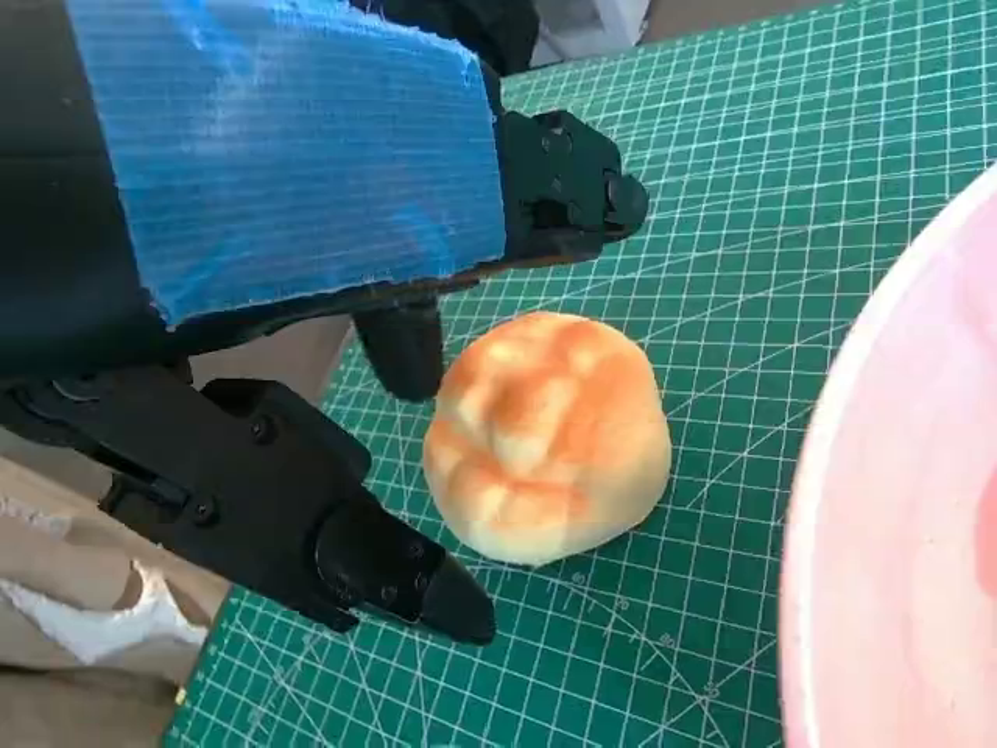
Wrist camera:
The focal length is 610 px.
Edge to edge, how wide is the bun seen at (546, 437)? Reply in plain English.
The bun seen at (546, 437) is roughly 7.4 centimetres across.
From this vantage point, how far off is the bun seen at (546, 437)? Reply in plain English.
Measured from the camera, the bun seen at (546, 437) is 16.5 centimetres away.
